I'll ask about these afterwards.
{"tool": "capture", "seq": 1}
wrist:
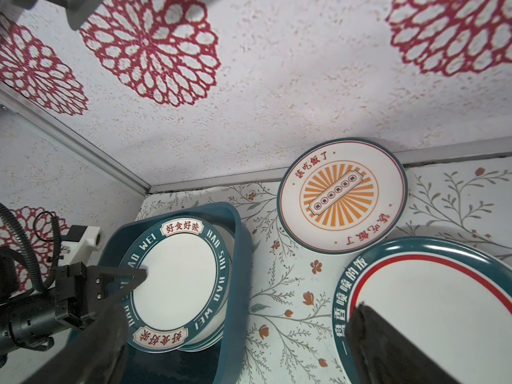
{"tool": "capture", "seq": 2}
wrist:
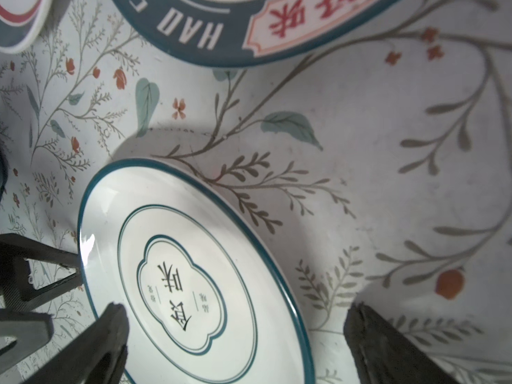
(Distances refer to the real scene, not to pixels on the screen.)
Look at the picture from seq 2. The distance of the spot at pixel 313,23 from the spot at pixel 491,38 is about 5 centimeters.
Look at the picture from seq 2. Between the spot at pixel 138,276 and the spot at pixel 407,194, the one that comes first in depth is the spot at pixel 407,194.
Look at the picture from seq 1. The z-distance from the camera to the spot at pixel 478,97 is 29 centimeters.
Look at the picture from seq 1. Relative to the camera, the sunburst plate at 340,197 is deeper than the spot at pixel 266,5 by 11 centimeters.
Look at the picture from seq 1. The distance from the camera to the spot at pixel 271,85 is 33 centimeters.
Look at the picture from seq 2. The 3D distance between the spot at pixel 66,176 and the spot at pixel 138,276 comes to 11 centimeters.
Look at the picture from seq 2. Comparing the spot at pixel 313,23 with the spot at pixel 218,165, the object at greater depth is the spot at pixel 218,165.
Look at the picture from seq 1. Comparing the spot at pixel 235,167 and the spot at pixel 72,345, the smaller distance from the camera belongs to the spot at pixel 72,345.
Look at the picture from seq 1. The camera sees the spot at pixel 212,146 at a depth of 47 centimeters.
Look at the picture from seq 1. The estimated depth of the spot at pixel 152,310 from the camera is 34 centimeters.
